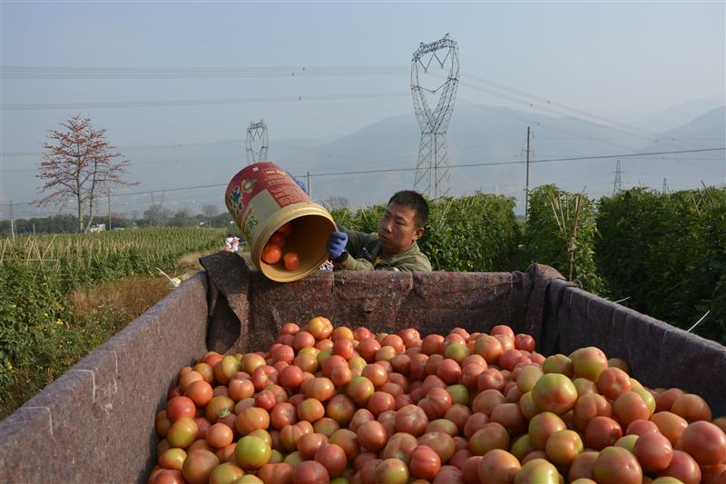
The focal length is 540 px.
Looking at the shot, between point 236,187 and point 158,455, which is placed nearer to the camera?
point 158,455

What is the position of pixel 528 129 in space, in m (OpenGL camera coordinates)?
(12.55, 8.53, -40.66)

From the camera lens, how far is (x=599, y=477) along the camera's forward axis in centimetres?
158

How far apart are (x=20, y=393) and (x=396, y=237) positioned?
4.74 metres

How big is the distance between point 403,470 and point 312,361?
109 centimetres

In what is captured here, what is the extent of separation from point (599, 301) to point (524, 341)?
454 mm

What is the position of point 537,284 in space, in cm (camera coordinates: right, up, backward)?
(106, -26, -327)

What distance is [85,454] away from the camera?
1.63 meters

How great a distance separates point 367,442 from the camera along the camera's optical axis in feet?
7.25

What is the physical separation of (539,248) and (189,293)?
7.04 meters

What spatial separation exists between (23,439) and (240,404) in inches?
53.2

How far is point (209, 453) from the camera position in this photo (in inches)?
89.0

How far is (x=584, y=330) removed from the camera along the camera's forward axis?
2.83 meters

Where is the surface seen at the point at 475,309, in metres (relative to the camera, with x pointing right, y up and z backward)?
(0.70, -0.42, -3.36)

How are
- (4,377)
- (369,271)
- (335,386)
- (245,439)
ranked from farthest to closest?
1. (4,377)
2. (369,271)
3. (335,386)
4. (245,439)

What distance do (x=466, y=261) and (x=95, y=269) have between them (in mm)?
10161

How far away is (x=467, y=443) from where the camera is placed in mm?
2107

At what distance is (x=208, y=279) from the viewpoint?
329 cm

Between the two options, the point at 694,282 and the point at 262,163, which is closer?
the point at 262,163

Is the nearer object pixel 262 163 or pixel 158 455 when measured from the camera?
pixel 158 455

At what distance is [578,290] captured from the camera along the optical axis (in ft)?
9.72

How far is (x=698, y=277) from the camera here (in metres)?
6.49

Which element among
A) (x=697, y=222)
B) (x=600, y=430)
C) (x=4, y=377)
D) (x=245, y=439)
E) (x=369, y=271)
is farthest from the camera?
(x=697, y=222)
